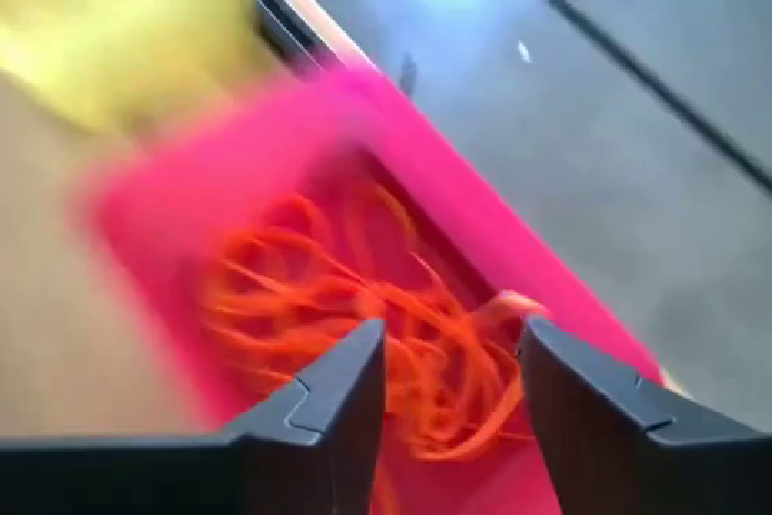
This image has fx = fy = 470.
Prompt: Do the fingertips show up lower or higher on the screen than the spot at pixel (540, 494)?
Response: higher

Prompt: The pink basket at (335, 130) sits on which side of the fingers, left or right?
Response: left

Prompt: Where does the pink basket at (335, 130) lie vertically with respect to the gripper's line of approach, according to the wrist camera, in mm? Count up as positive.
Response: 34

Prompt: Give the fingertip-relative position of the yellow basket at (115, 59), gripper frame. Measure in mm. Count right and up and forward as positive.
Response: -175, 68, 176

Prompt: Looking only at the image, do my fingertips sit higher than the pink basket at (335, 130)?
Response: no

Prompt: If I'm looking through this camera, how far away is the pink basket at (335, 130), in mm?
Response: 221

